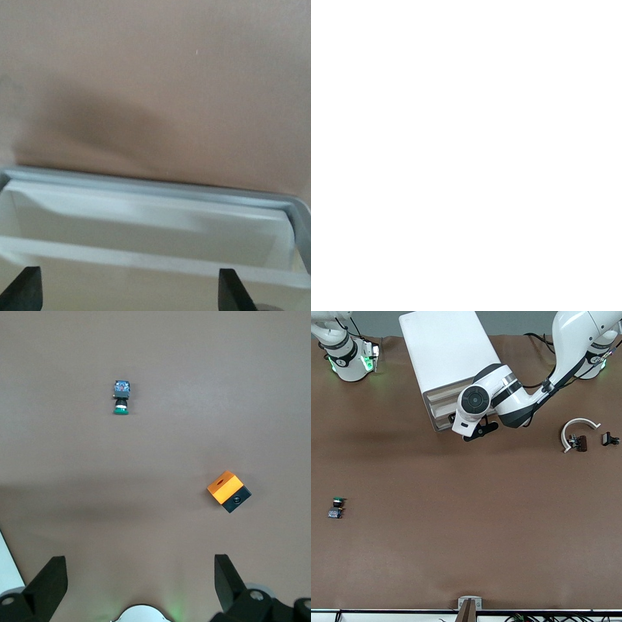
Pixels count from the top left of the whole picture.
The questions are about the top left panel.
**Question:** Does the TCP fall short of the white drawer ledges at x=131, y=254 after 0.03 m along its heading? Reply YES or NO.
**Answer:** YES

